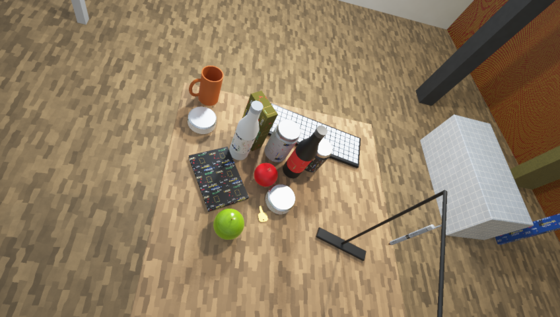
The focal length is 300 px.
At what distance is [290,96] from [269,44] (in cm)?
55.5

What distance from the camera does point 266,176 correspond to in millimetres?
853

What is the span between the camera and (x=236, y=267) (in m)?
0.767

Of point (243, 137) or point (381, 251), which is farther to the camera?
point (381, 251)

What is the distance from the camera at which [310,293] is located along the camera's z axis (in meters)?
0.793

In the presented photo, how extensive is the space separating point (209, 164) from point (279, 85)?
1.578 m

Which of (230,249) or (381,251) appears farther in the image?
(381,251)

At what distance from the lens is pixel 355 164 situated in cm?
104.2

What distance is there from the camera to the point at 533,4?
6.402 ft

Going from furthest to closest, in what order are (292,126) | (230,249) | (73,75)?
(73,75) → (292,126) → (230,249)

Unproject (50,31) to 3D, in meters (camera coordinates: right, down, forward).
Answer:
(-1.460, -0.809, 1.908)

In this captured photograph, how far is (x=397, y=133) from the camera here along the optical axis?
248.3cm

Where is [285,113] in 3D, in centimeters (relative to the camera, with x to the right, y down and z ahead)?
(2.0, -15.8, 104.9)

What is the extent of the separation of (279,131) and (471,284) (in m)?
1.938

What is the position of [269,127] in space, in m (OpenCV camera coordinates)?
(-0.031, -0.090, 0.860)

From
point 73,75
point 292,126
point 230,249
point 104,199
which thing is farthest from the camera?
point 73,75

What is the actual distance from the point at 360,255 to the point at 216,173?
0.486 m

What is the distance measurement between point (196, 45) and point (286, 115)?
1534mm

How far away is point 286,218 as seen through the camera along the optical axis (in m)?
0.876

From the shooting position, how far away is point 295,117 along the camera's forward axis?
1057mm

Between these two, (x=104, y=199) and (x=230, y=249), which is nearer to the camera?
(x=230, y=249)

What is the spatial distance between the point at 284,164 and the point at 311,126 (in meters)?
0.201

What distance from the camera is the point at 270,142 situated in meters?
0.904
